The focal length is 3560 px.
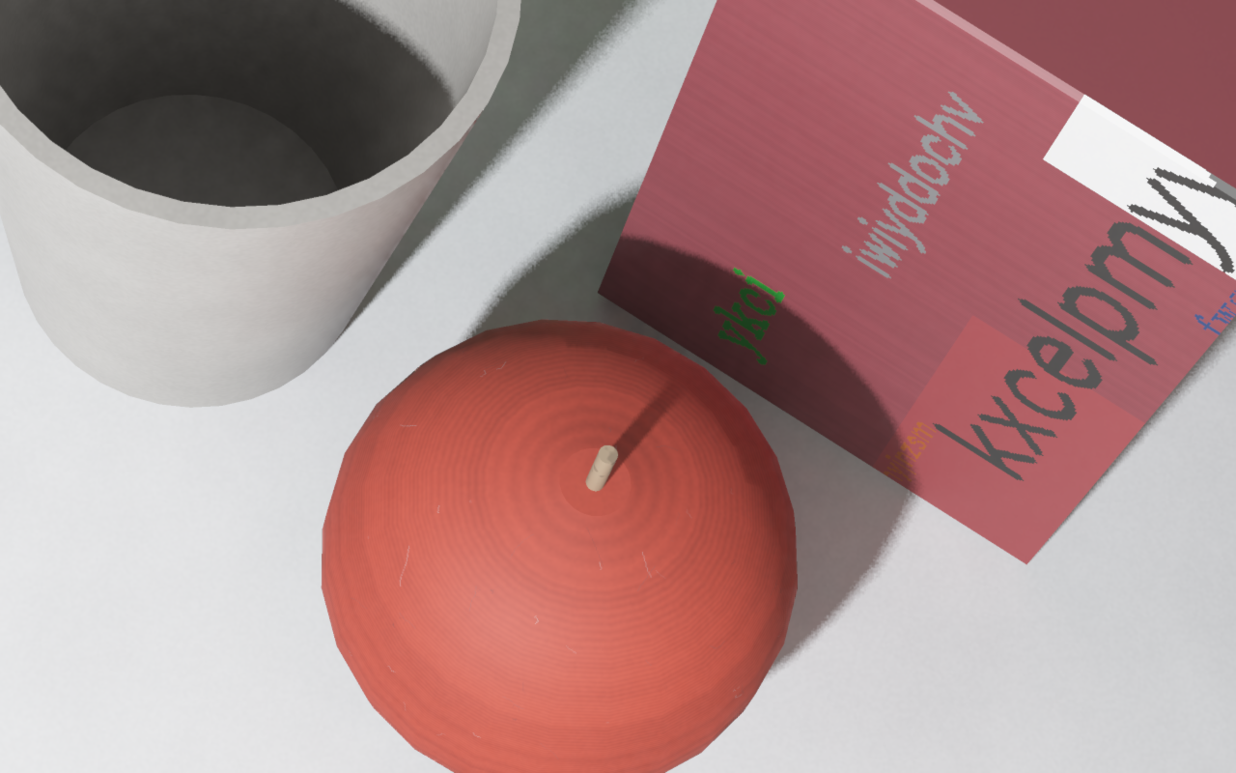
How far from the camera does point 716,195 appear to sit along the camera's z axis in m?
0.493

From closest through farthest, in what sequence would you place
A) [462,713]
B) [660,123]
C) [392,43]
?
[462,713]
[392,43]
[660,123]

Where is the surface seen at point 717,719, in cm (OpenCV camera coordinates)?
(1.3, 4.5, 47.6)

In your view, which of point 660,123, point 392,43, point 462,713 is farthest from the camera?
point 660,123

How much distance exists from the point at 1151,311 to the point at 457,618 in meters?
0.098

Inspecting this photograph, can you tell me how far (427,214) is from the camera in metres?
0.539

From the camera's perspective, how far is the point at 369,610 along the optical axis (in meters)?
0.469

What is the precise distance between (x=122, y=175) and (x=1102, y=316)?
15.3 centimetres

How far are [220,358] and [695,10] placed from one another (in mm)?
108

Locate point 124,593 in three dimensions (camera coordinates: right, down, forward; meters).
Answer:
(-0.071, 0.030, 0.509)

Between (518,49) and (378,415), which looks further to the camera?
(518,49)

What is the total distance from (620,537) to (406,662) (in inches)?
1.31

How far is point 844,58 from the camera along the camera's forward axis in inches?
17.58

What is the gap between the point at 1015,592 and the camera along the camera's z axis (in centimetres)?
53.2

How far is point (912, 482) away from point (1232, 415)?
5.5 cm

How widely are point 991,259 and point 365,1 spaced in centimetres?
9.8

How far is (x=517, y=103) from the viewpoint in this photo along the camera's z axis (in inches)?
21.59

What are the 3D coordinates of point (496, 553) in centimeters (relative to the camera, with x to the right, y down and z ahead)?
(-1.6, 2.1, 45.9)

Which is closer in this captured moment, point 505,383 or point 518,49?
point 505,383

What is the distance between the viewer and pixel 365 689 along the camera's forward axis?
0.480 metres

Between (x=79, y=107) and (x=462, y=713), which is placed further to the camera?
(x=79, y=107)

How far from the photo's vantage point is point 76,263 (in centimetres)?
46.8

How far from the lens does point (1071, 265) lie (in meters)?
0.457
